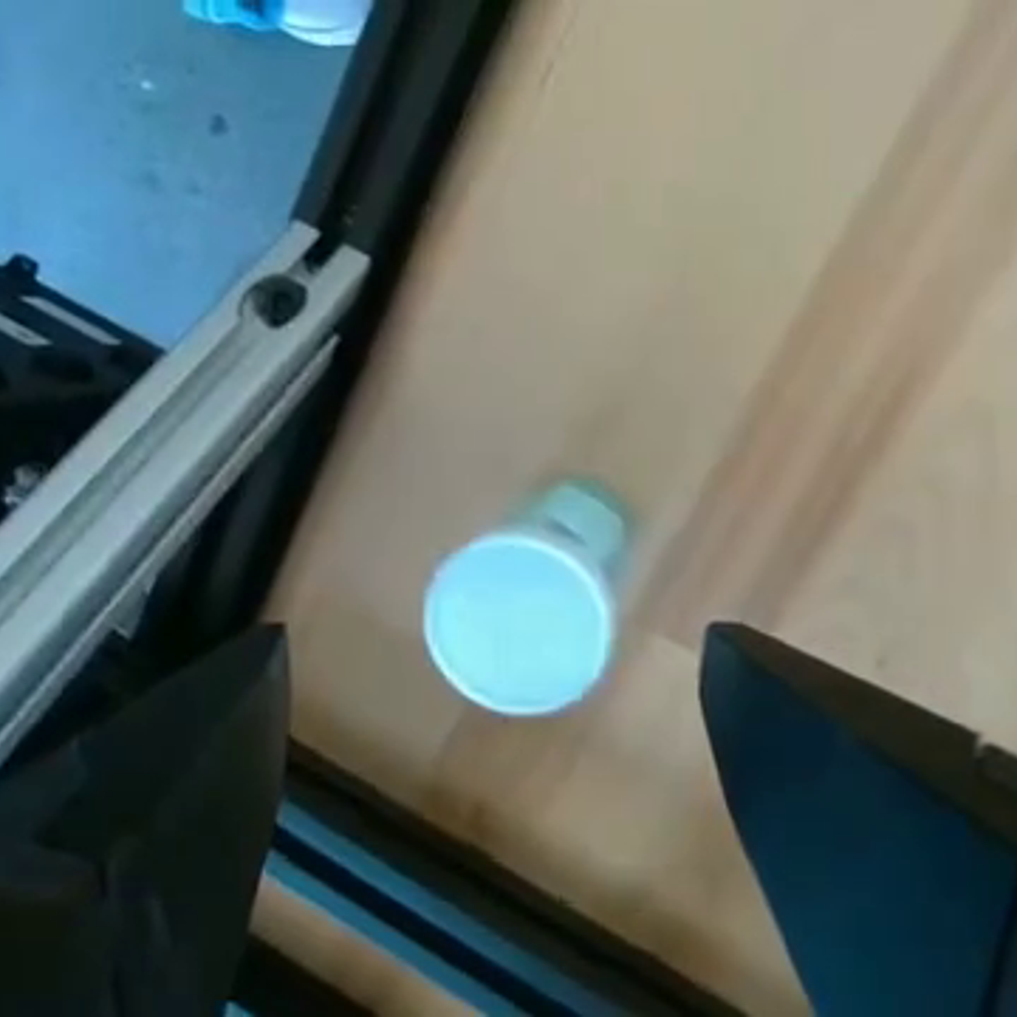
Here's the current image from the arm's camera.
- The white round cap at pixel (521, 617) less wide than 0.039 metres? (yes/no)
- Yes.
- Find the depth of the white round cap at pixel (521, 617).
- 0.132 metres.
